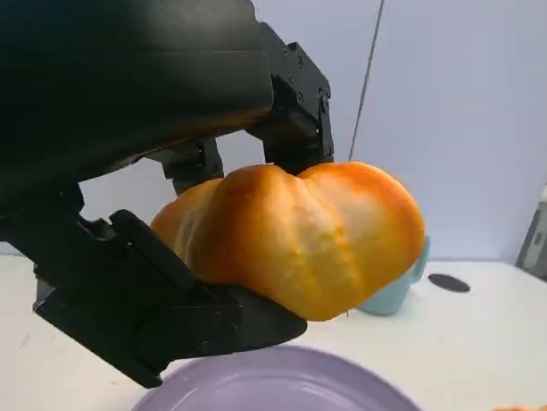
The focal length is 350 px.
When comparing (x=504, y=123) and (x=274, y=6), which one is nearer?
(x=274, y=6)

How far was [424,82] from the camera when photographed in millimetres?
516

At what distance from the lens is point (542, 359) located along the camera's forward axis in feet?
1.313

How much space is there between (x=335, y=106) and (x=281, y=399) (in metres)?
0.370

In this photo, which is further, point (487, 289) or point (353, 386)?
point (487, 289)

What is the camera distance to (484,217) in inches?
26.66

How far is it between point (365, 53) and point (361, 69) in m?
0.021

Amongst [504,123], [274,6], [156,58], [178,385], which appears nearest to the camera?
[156,58]

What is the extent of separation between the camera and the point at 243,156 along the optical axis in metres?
0.482

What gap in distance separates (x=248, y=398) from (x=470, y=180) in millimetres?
551

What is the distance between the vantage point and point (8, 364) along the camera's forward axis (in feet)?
0.927

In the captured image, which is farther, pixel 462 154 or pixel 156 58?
pixel 462 154

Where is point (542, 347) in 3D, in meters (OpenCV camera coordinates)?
(0.335, 0.177, 0.427)

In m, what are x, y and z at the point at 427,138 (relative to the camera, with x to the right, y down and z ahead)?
(0.249, -0.108, 0.561)

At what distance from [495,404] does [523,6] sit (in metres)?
0.542

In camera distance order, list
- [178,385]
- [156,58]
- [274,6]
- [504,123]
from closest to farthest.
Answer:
[156,58]
[178,385]
[274,6]
[504,123]

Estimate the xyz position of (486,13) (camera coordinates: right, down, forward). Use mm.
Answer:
(309, -279, 497)

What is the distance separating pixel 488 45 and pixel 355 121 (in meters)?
0.239

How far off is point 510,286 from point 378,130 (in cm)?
38.0

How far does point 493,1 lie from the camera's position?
1.614ft

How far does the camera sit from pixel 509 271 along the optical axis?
700mm

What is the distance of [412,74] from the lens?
50.6cm

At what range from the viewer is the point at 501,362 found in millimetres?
383
